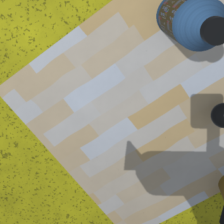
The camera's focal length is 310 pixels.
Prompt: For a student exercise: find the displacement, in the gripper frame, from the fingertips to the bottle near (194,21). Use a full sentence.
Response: The displacement from the fingertips to the bottle near (194,21) in the end-effector frame is 11.8 centimetres right, 4.1 centimetres up and 25.6 centimetres forward.

